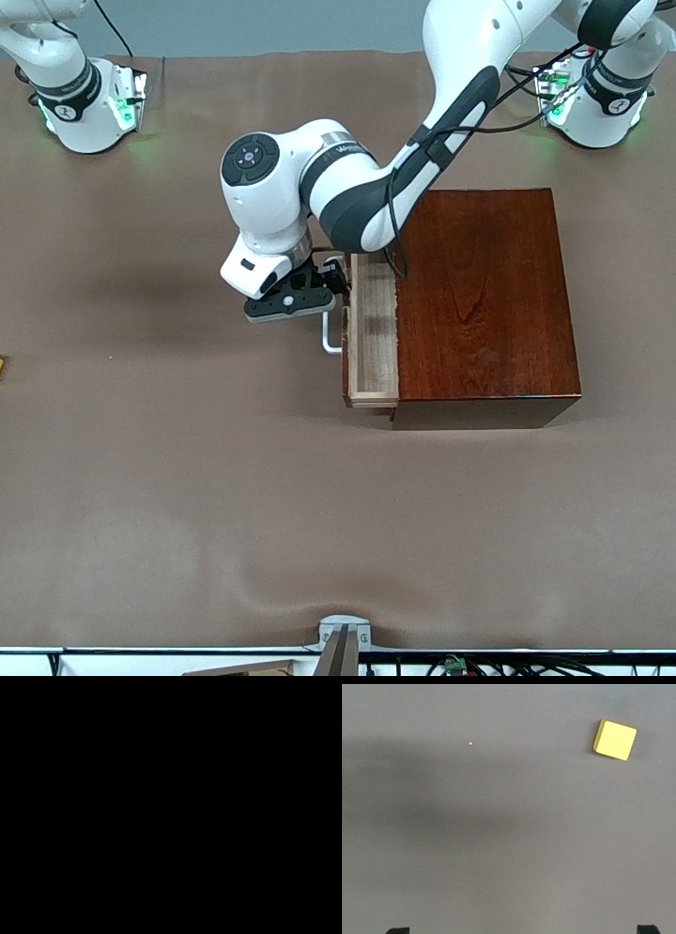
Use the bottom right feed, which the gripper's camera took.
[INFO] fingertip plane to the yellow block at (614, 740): 42.6 centimetres.
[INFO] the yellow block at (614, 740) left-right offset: 11.3 centimetres right.
